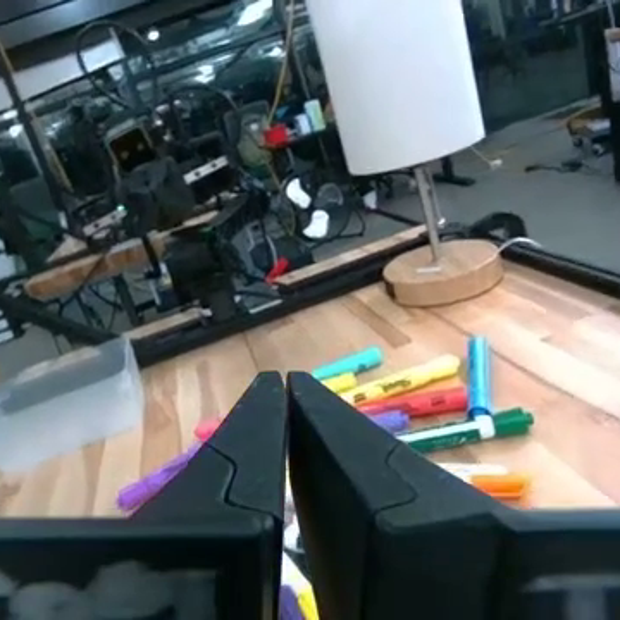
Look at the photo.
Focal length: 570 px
Estimate how far from the lens the green-capped dry-erase marker at 505,424 is. In centimeters, please.
40.7
Need to know: does aligning with the green-capped dry-erase marker at 505,424 require a leftward move of the jaws? Reply YES or NO.
NO
Which vertical adjustment, up or down in the camera picture, aims the jaws straight at the green-capped dry-erase marker at 505,424?
down
